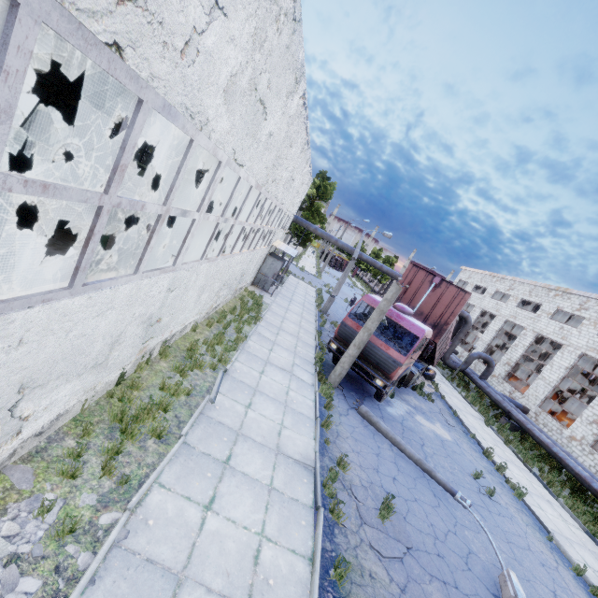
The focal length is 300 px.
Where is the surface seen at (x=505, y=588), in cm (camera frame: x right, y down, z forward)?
(450, 629, 650)

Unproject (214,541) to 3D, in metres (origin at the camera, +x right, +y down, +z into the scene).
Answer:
(-1.29, 3.71, 4.57)

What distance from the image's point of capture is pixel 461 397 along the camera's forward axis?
2100 cm

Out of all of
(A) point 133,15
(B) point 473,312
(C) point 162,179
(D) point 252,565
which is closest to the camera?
(A) point 133,15

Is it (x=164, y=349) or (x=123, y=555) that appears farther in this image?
(x=164, y=349)

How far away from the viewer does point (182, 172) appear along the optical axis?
14.7ft

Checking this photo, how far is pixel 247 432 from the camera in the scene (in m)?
7.06

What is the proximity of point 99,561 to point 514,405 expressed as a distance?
2526cm

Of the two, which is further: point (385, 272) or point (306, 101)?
point (385, 272)

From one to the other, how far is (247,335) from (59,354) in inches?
295

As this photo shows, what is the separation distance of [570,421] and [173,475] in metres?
30.1

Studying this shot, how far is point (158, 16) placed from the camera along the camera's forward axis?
2654 millimetres

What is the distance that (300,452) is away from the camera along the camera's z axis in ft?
23.9

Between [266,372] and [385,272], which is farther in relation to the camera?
[385,272]

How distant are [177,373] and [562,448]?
2128 centimetres

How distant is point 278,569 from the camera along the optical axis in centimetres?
469

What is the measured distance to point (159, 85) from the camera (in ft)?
10.1

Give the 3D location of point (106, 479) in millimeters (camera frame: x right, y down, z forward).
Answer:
(-2943, 2771, 4582)

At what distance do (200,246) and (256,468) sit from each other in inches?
705

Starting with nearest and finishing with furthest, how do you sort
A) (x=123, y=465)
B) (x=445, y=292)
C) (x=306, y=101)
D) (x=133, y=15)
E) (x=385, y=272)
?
(x=133, y=15) < (x=123, y=465) < (x=306, y=101) < (x=445, y=292) < (x=385, y=272)

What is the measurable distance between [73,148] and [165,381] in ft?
29.4

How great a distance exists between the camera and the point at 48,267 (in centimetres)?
883

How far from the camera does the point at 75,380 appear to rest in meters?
4.62
